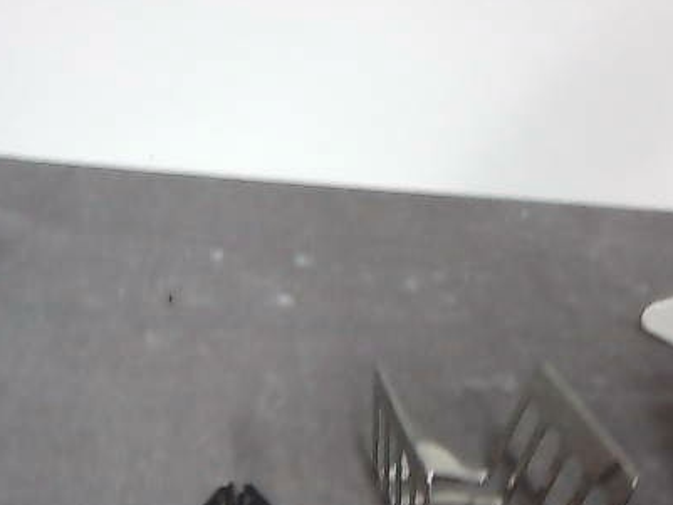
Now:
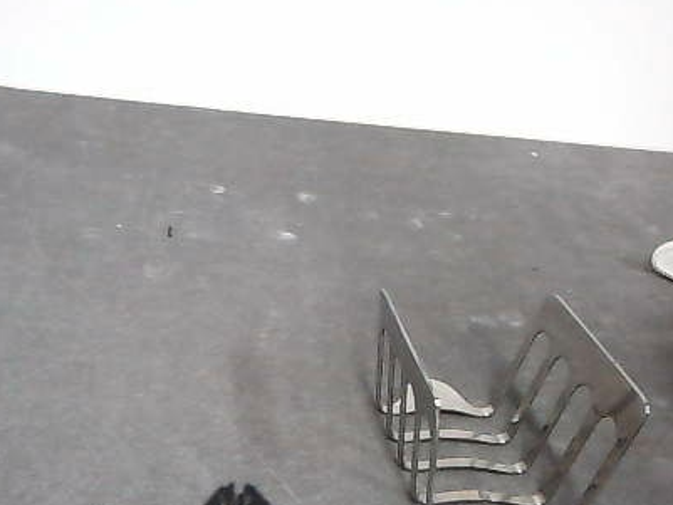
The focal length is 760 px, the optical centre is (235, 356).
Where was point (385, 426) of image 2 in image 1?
[382, 492]
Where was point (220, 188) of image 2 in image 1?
[219, 254]
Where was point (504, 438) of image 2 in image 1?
[499, 504]
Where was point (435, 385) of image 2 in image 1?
[430, 450]
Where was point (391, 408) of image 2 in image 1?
[388, 473]
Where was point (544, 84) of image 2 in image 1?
[532, 147]
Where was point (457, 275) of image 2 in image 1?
[451, 338]
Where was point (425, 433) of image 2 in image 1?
[420, 501]
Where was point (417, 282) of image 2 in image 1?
[412, 345]
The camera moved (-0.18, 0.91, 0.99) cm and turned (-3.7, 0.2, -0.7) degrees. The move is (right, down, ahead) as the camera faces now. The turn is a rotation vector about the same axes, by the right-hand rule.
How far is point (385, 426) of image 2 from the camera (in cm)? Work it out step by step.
In image 1: (382, 492)
Lens distortion: small
Corrected for the turn = (382, 492) rotated by (3.7, -0.2, 0.7) degrees = (377, 444)
Shift in y = 444 - 426 = 18 px
Pixels from centre = 444 - 356 = 88 px
Depth = (focal length * move down - pixels from centre * move ahead) / shift = (760 * 0.91 - 88 * 0.99) / 18 = (691.6 - 87.12) / 18 = 604.48 / 18 = 33.6 cm
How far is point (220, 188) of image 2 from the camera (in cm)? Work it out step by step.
In image 1: (219, 254)
Lens distortion: small
Corrected for the turn = (219, 254) rotated by (3.7, -0.2, 0.7) degrees = (218, 203)
Shift in y = 203 - 188 = 15 px
Pixels from centre = 203 - 356 = -153 px
Depth = (focal length * move down - pixels from centre * move ahead) / shift = (760 * 0.91 - (-153) * 0.99) / 15 = (691.6 - (-151.47)) / 15 = 843.07 / 15 = 56.2 cm
